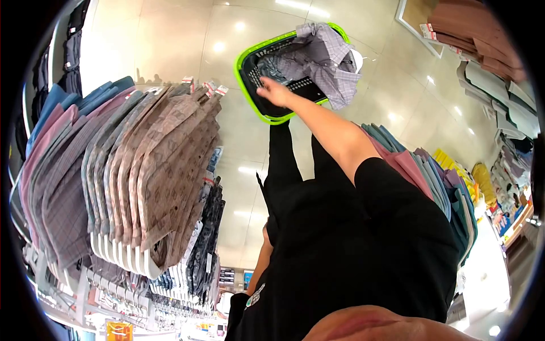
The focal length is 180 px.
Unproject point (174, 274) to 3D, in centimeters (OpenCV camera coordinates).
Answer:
(-44.5, 41.9, 57.1)

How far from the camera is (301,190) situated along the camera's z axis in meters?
0.64

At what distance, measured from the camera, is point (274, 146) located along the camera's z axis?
900 millimetres

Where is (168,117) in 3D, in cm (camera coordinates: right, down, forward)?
(-22.9, -12.7, 29.8)

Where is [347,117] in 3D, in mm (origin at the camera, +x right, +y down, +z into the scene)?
(557, -475, 1251)

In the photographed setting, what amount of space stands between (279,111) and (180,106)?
1.602 ft

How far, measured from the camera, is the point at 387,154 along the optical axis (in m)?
0.61

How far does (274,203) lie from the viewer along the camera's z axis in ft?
2.10

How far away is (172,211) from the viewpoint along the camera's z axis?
39.3 cm

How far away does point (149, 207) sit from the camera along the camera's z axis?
257mm

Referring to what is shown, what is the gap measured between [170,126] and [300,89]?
81.6cm

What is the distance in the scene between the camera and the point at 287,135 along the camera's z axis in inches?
39.48

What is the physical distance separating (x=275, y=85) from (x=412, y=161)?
22.35 inches

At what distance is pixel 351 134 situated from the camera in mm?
353

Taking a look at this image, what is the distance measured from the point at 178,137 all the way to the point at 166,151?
5.4cm

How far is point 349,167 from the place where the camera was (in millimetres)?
347
